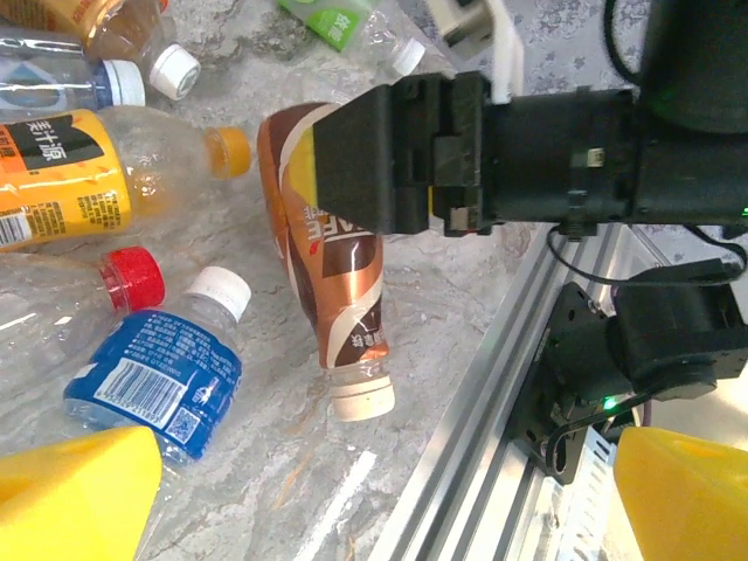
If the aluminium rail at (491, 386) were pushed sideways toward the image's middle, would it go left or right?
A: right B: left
B
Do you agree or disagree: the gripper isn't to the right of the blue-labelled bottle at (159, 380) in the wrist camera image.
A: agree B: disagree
B
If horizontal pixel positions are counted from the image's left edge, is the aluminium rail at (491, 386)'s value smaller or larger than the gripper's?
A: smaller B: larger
B
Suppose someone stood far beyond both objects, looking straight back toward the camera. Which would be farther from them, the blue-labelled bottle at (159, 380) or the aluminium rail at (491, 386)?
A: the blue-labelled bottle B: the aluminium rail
A
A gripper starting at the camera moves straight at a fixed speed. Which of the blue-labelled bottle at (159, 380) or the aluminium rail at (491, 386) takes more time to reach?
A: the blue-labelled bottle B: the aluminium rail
B
